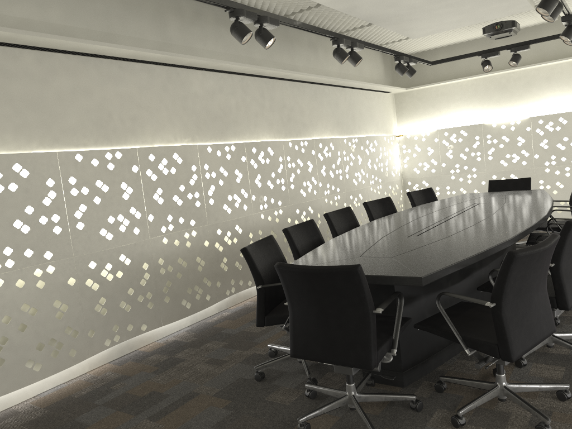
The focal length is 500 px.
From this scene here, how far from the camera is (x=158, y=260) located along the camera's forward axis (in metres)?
3.69

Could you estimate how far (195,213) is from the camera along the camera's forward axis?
12.9 feet

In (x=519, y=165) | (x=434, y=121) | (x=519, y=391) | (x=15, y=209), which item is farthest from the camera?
(x=434, y=121)

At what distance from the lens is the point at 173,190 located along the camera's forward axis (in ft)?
12.3

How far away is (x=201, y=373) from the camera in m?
2.95

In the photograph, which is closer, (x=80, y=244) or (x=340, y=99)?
(x=80, y=244)

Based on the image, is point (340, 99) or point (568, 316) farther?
point (340, 99)

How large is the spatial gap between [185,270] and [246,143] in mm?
1310

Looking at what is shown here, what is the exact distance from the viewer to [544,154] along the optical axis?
247 inches

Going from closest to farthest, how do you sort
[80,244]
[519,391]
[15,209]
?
[519,391]
[15,209]
[80,244]

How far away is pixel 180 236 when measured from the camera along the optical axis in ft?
12.5

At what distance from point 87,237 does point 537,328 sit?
2.57 m

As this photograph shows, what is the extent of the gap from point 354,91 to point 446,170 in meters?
1.80

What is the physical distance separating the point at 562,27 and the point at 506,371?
5230 millimetres

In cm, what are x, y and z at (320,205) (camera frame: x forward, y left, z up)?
(548, -39, 10)

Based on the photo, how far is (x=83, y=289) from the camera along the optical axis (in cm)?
311

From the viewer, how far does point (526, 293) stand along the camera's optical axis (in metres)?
2.00

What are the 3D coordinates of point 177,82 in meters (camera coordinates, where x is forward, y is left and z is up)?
(3.90, 0.85, 1.04)

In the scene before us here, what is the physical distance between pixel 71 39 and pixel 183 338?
2.13 meters

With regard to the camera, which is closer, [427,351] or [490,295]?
[427,351]

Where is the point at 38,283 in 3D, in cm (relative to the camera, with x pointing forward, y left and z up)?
(295, 147, -41)

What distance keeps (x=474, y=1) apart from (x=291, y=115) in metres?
2.17

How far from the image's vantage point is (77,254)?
3.09 metres
